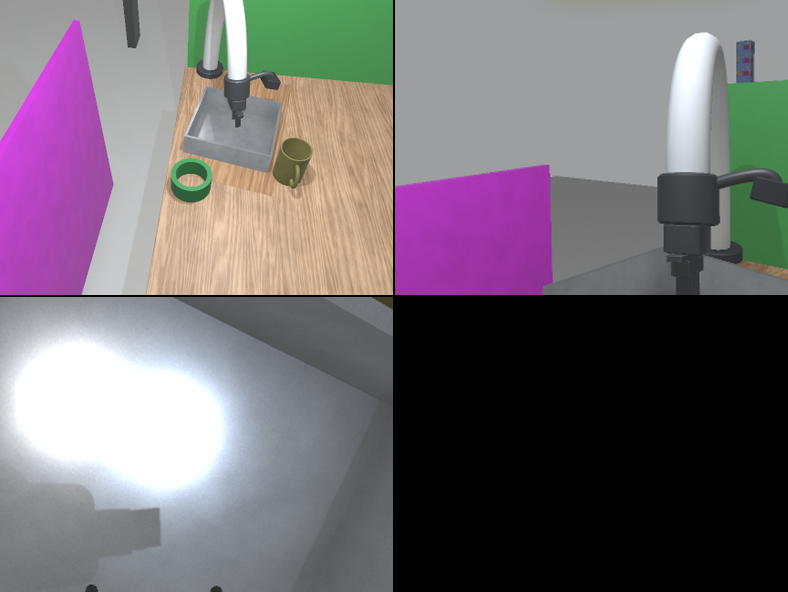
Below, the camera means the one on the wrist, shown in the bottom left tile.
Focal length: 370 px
Query: When you look at this picture and think about how far things are from the camera, which would you say is nearer, the point at (83, 420) or the point at (212, 554)?
Result: point at (83, 420)
Query: Estimate the camera's range to the bin @ (106, 446). I need it in millimeters. Leave out the unit.
Result: 152
Query: Compare the depth of the point at (293, 446) and the point at (13, 571). Which is farther?
Result: point at (293, 446)
Query: the depth at the point at (25, 329)? I need it in millimeters. Leave out the unit.
Result: 133
Query: What's the depth to the point at (179, 435)? I need it in millimeters. Leave out the unit.
Result: 163
Query: How far apart are the bin @ (106, 446) and the point at (13, 571) in real space, point to point? I need it in millimeters. Leave out the unit.
Result: 67
Query: How far is it from the point at (25, 329) over to the point at (212, 554)? I need it in millimeters. Leave out the unit.
Result: 130
